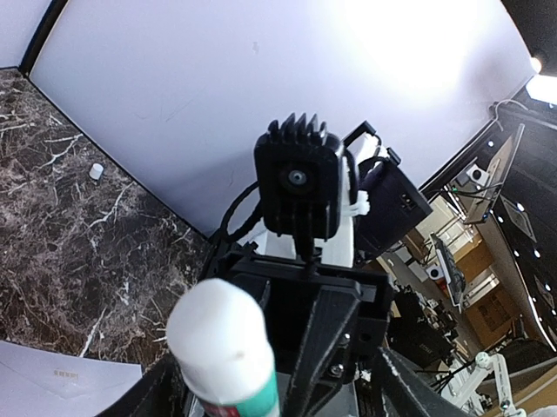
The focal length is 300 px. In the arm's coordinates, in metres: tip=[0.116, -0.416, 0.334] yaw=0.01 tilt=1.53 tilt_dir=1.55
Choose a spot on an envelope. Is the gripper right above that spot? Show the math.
Envelope: at (45, 384)
Going straight down, the gripper lands: below the image
Gap right in the image ≈ -0.061 m
Gap up in the image ≈ 0.058 m
Image right, in the arm's axes = (cos(yaw), sin(yaw)) = (cos(0.01), sin(0.01)) = (1.000, 0.010)
Image up, in the arm's axes = (-sin(yaw), cos(yaw)) = (-0.010, 1.000)
Move = gap right × image right + gap up × image up = -0.061 × (1.000, 0.010) + 0.058 × (-0.010, 1.000) = (-0.062, 0.057) m
New position = tip + move = (0.116, -0.416) + (-0.062, 0.057) = (0.054, -0.359) m
Length of the move = √((-0.062)² + 0.057²) = 0.084 m
Lined up (within 0.02 m)? 0.084 ≥ 0.02, so no
